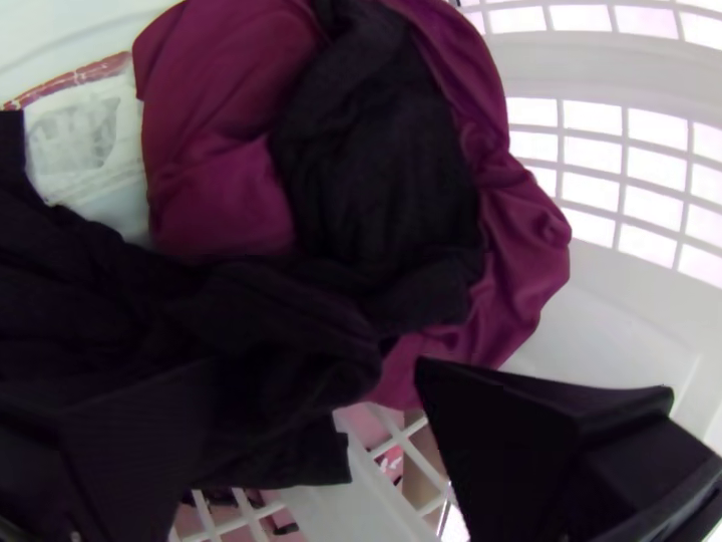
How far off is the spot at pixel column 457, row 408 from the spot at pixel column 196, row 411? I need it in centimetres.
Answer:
It comes to 7.1 centimetres.
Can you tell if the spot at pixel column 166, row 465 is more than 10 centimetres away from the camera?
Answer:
No
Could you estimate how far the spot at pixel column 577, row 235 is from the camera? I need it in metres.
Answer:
Approximately 0.173 metres.
